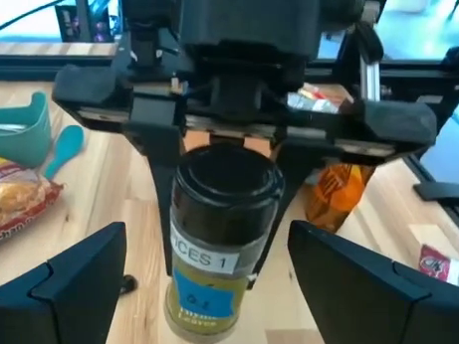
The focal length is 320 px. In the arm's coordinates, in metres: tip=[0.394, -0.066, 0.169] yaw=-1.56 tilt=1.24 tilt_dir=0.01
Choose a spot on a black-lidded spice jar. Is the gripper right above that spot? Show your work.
Black-lidded spice jar: pixel (222, 242)
Spot straight below the gripper: (204, 328)
Error right in the image ≈ 0.004 m
Error up in the image ≈ 0.007 m
Image right, in the arm's axes = (cos(yaw), sin(yaw)) = (cos(-1.56), sin(-1.56)) = (0.011, -1.000)
Image up, in the arm's axes = (-sin(yaw), cos(yaw)) = (1.000, 0.011)
Move = error right × image right + error up × image up = 0.004 × (0.011, -1.000) + 0.007 × (1.000, 0.011) = (0.007, -0.004) m
New position = tip + move = (0.394, -0.066) + (0.007, -0.004) = (0.401, -0.070) m
Distance to move = √(0.007² + (-0.004)²) = 0.008 m
Lined up (within 0.02 m)? 0.008 < 0.02, so yes
